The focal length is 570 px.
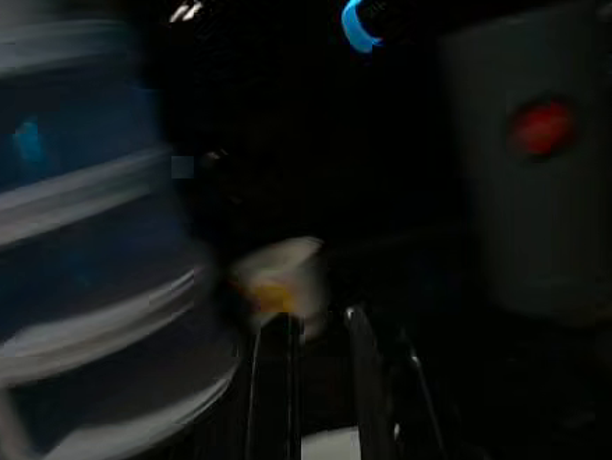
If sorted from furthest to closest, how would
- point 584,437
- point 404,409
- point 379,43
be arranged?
point 379,43 > point 584,437 > point 404,409

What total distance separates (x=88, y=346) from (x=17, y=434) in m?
0.100

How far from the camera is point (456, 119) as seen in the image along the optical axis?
47.2cm

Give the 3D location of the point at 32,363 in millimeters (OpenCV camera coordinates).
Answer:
(-197, 96, 397)

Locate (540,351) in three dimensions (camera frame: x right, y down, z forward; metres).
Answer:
(0.178, 0.093, 0.433)

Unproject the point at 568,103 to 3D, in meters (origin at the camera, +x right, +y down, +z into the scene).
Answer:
(0.190, -0.091, 0.418)

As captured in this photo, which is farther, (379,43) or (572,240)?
(379,43)

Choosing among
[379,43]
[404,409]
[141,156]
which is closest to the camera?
[404,409]

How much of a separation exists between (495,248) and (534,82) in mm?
141

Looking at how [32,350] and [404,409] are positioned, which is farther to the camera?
[32,350]

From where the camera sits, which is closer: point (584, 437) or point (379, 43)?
point (584, 437)

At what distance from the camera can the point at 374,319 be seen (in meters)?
0.086

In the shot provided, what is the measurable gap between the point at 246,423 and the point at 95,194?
0.355 m

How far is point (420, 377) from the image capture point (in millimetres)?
77

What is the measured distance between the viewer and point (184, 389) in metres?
0.477

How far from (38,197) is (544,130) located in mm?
364

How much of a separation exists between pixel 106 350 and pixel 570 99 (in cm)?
38.4

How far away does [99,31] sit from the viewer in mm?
406

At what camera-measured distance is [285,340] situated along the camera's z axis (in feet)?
0.293

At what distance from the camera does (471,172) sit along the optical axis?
1.567ft

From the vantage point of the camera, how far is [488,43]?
1.385 ft

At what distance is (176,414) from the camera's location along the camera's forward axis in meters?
0.447

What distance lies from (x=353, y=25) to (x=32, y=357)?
40.8 cm
